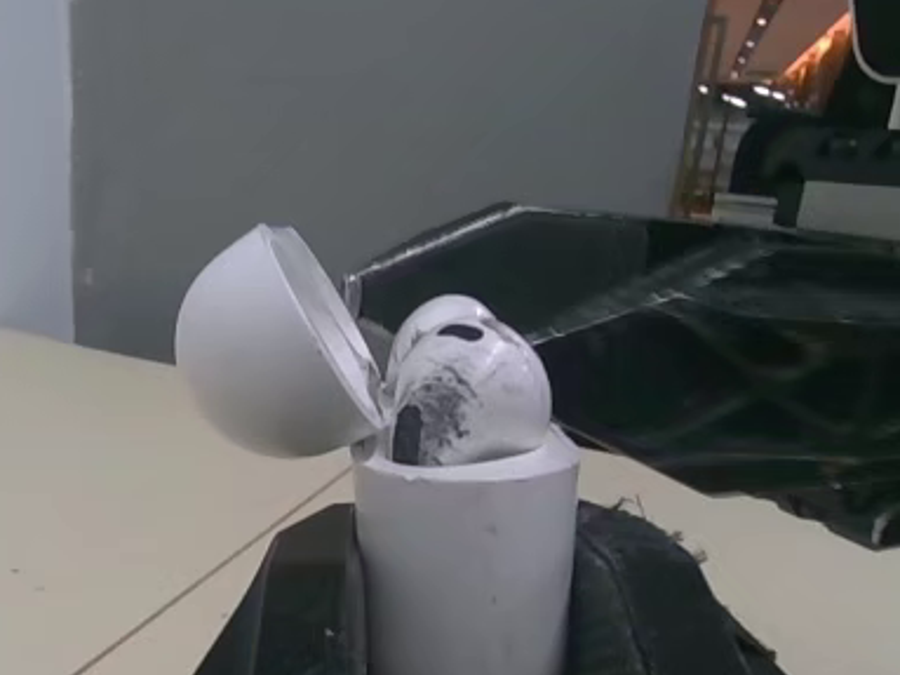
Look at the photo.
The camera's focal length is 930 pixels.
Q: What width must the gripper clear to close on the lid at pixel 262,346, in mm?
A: Looks like 16 mm.
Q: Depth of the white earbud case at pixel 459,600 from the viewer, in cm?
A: 7.7 cm, roughly.
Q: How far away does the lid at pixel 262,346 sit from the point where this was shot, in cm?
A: Looks like 7.7 cm.
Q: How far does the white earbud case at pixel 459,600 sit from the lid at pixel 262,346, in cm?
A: The distance is about 2.7 cm.
